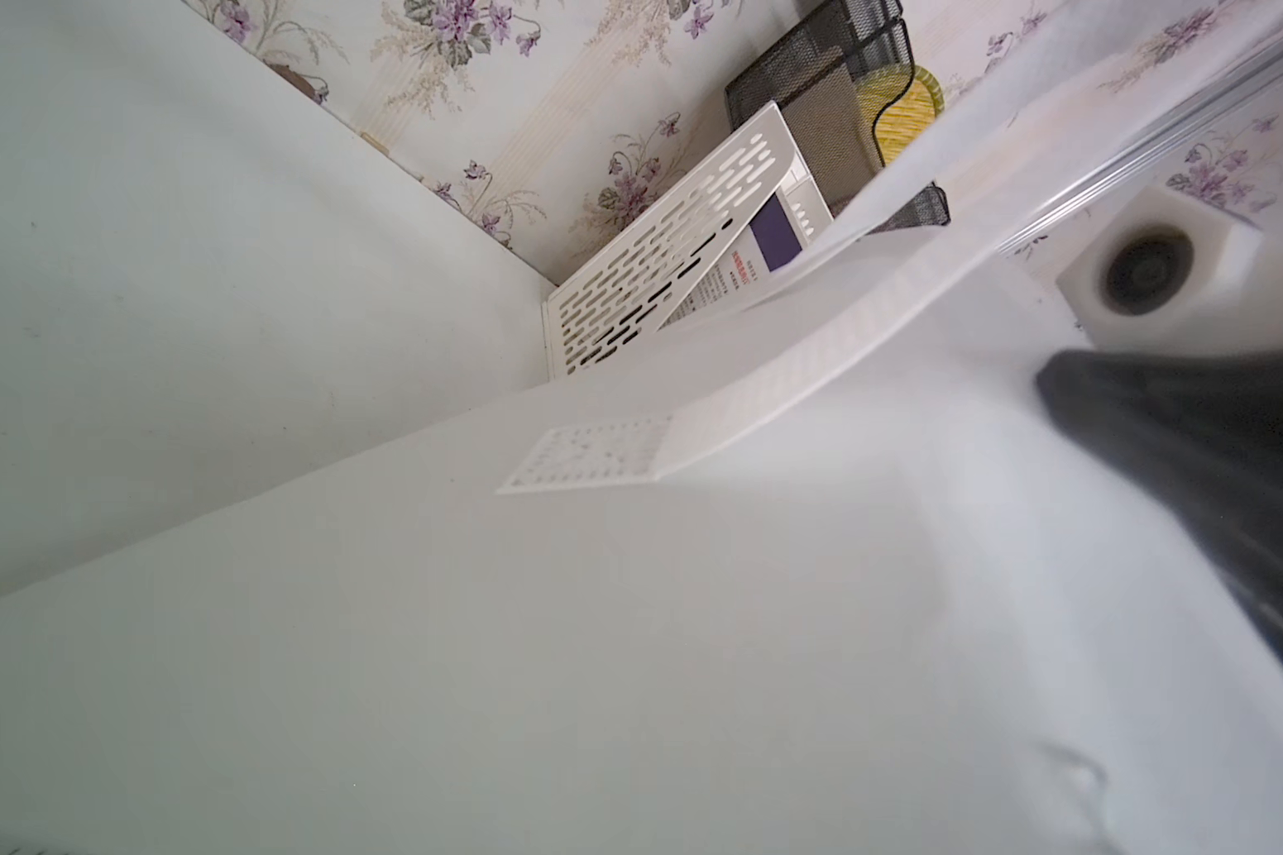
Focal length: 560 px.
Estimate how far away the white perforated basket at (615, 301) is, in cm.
46.7
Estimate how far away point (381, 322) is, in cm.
38.7
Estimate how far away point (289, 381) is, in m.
0.309
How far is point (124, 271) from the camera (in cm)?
26.3
